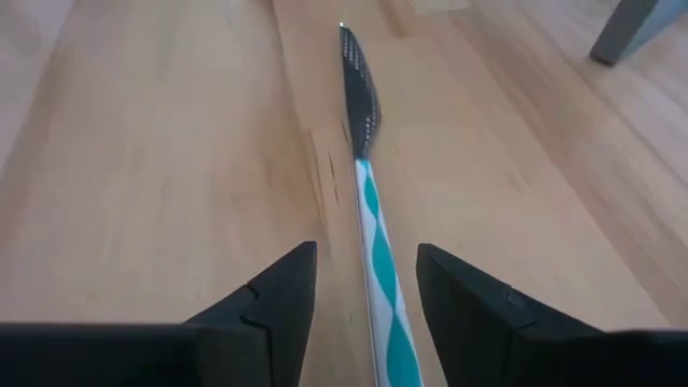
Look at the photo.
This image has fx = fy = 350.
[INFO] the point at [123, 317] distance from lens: 12.2 cm.
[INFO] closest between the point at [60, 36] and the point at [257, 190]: The point at [257, 190].
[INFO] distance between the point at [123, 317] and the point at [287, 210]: 7.0 cm.
